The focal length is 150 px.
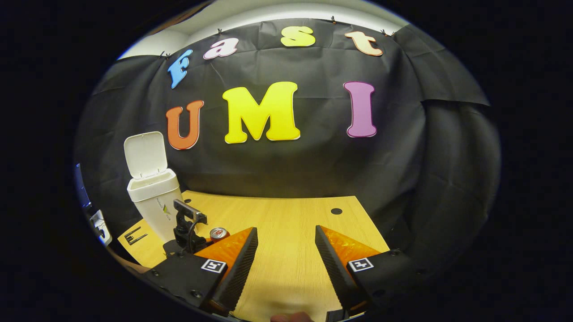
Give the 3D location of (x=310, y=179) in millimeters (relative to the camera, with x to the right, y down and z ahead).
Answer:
(117, 82, 724)

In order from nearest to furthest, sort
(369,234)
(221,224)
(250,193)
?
(369,234) → (221,224) → (250,193)

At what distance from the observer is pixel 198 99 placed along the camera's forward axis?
596 millimetres

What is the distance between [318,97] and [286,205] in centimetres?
62.0

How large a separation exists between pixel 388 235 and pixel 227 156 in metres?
1.28

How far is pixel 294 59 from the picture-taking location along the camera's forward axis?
1.762ft

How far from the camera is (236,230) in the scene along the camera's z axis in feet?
1.68

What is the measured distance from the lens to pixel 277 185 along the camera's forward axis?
747 mm

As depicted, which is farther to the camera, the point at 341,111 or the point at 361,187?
the point at 361,187

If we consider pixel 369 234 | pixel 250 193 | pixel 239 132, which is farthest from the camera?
pixel 250 193

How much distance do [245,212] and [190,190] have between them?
0.50m

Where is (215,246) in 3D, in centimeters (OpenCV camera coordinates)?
(-6.4, 8.1, 9.5)

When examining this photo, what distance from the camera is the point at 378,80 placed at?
514 millimetres

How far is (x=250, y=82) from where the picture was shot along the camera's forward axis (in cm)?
57.8

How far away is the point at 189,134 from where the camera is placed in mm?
648

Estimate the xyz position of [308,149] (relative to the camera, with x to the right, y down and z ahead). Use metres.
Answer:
(0.095, -0.083, 0.653)

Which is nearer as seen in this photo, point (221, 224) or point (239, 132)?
point (221, 224)

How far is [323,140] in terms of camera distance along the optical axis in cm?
63.3

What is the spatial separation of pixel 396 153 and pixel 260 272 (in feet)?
2.87

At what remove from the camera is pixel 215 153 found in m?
0.68

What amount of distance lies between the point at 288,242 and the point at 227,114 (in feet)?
2.30

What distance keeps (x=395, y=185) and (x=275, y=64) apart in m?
1.02

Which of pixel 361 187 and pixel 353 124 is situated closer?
pixel 353 124
